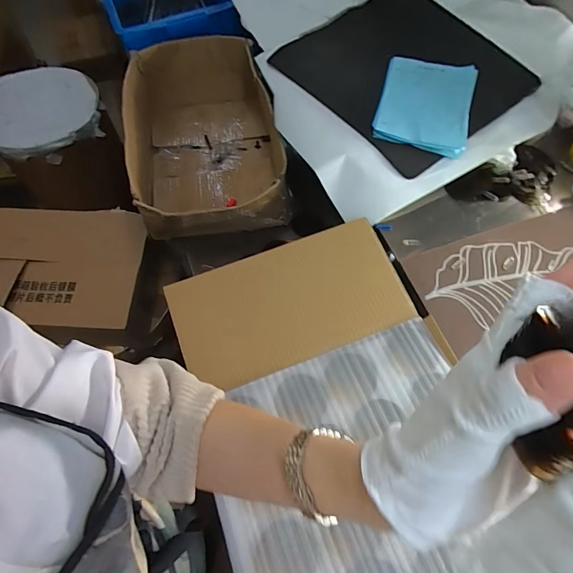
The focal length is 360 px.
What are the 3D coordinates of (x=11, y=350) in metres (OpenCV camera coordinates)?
(-0.171, 0.040, 0.226)

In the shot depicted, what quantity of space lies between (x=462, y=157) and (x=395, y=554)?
553 mm

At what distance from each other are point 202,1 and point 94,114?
48.4 centimetres

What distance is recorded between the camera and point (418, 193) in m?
0.574

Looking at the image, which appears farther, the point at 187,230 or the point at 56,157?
the point at 56,157

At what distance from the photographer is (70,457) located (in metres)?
0.219

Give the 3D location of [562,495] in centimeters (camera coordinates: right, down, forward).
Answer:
(10.8, 8.2, 14.3)

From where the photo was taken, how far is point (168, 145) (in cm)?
80.2

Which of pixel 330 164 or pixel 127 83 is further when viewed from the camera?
pixel 127 83

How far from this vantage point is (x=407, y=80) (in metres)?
0.648

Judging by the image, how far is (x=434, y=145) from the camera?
576 mm

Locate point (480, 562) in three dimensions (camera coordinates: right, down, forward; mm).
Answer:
(86, 122, 160)

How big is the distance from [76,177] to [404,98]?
1058 millimetres

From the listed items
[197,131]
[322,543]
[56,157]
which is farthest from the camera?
[56,157]

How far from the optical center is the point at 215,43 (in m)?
0.799

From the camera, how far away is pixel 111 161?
46.43 inches

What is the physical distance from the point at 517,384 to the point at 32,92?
5.076 ft

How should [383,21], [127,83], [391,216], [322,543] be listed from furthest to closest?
[127,83] → [383,21] → [391,216] → [322,543]

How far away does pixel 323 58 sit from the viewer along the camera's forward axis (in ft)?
2.252

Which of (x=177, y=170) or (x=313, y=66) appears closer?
(x=313, y=66)

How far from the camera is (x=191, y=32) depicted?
0.833 metres

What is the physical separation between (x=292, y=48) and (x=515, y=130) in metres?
0.438

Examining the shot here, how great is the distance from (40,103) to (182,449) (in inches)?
52.29
